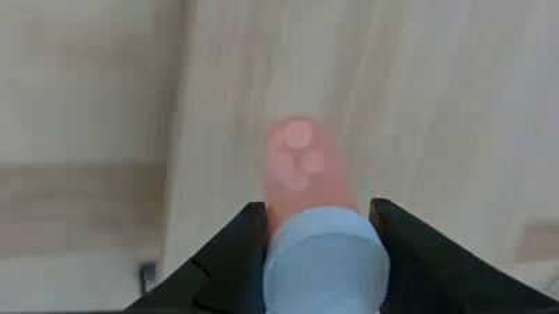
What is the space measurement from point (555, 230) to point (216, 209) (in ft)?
0.932

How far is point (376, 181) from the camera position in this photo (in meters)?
0.196

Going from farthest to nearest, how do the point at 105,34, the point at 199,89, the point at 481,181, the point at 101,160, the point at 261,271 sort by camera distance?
the point at 481,181
the point at 101,160
the point at 105,34
the point at 199,89
the point at 261,271

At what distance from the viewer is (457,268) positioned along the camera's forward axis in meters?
0.071

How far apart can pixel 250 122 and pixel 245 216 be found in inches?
2.80

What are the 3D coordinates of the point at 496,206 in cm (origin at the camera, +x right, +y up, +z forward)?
(11.0, -2.5, 23.1)

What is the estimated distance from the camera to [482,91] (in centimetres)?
19.5

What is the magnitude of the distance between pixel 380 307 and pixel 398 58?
11.1 cm

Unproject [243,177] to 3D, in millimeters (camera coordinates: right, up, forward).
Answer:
(-14, -8, 173)

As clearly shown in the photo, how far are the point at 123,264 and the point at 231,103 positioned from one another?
115 millimetres

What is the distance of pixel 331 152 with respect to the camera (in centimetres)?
12.0

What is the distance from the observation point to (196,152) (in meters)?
0.161

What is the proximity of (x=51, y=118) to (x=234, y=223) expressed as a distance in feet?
0.418

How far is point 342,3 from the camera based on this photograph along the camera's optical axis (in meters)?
0.156

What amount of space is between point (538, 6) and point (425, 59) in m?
0.056

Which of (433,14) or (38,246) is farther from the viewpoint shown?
(38,246)

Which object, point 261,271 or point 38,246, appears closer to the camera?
point 261,271

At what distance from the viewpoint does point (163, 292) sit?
6.5 cm

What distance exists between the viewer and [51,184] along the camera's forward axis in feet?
0.639

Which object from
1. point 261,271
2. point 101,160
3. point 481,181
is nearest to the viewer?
point 261,271

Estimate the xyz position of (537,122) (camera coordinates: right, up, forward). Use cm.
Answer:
(12.2, 1.6, 21.5)

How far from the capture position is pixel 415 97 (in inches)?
7.25

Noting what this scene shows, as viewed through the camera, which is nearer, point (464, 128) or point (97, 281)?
point (464, 128)
